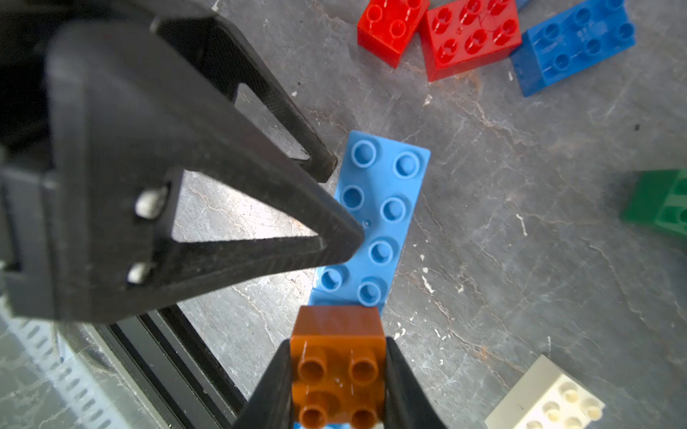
Estimate the depth separation of the surface at (57, 362) relative to the long light-blue brick at (379, 207). In inches, please. Answer: 4.6 in.
Estimate the depth separation of the surface at (319, 156) relative to the surface at (202, 28). In inches, please. Answer: 1.5 in.
Estimate the depth separation of the surface at (152, 368) relative to the surface at (542, 183). In inches, please. Answer: 1.7 in.
Compute the depth of the surface at (445, 73) in camera coordinates. In inches, please. Answer: 6.0 in.
